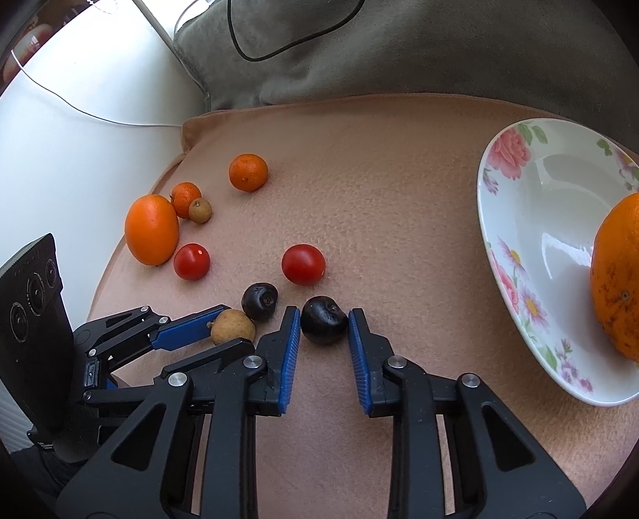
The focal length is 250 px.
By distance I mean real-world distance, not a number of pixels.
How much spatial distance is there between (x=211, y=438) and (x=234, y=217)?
19.1 cm

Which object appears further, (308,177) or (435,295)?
(308,177)

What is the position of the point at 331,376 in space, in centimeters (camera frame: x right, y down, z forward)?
(0.6, 5.9, 11.6)

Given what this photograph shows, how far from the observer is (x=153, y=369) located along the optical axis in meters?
0.16

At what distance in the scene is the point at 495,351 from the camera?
88mm

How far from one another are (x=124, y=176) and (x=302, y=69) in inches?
12.12

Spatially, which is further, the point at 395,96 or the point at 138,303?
the point at 138,303

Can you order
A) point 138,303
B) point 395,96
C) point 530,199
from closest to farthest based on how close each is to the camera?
point 530,199
point 395,96
point 138,303

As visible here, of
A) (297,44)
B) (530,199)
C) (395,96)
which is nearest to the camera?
(530,199)

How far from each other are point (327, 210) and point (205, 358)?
0.397 ft

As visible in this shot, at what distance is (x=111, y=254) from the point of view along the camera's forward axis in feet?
0.98

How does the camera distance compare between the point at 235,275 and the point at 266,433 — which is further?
the point at 235,275

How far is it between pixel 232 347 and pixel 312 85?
251 mm

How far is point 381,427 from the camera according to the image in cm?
9.3

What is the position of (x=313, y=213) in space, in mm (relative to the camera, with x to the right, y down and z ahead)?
(-4, -33, 173)

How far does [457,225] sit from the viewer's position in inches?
4.95

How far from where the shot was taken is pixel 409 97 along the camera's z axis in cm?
18.1

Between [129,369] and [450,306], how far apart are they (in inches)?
10.82

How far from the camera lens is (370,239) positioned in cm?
14.5

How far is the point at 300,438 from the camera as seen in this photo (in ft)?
0.33

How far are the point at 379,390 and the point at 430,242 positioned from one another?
90mm

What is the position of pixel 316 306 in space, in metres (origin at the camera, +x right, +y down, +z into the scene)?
(-0.001, 0.023, 0.121)

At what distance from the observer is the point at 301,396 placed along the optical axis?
11.5 centimetres
